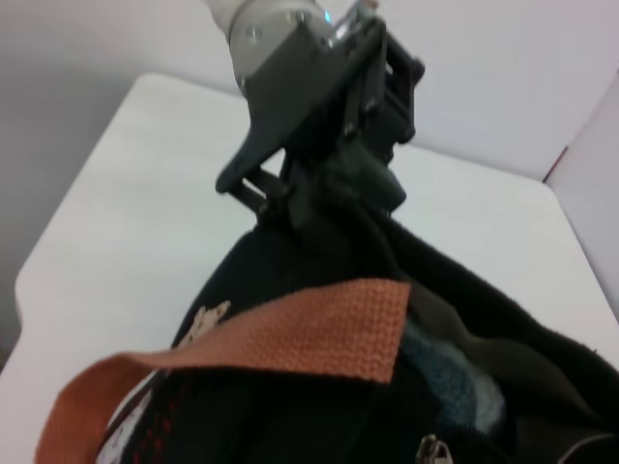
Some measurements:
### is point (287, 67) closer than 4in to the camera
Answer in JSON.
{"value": false}

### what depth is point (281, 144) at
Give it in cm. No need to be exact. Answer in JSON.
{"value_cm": 20}

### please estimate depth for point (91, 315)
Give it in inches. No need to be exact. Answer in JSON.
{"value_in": 18}

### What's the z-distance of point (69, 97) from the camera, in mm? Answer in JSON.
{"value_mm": 779}

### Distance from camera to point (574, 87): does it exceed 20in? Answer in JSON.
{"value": true}

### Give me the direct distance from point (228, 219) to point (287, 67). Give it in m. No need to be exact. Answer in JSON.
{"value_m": 0.36}

